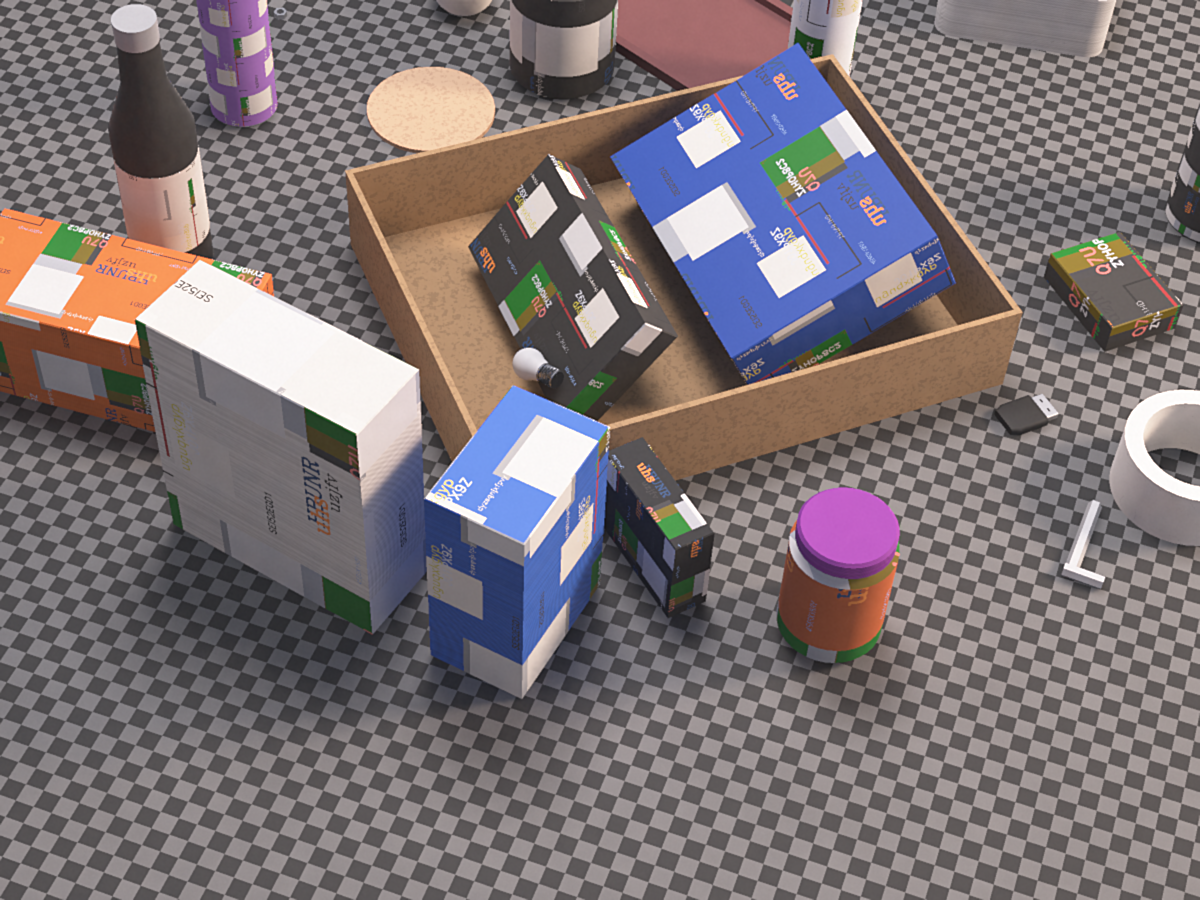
Does the box seen at (571, 288) fall at a range of less than 0.9 m from the camera? (Y/N) Answer: N.
In this picture, how far from the camera is point (696, 514)? Answer: 1.33 m.
Where along the depth axis is point (607, 191), counting from the camera? Answer: 1.63 m.
What's the 3D distance the bottle seen at (155, 144) to the box seen at (571, 288)? Answer: 0.30 m.
Quick one: depth of point (3, 674)? Answer: 1.32 m.
Point (1096, 17) or point (21, 680): which one is nearer the camera? Answer: Point (21, 680).
If I'm looking through this camera, how far away is the bottle seen at (155, 144)? Answer: 1.43 m.
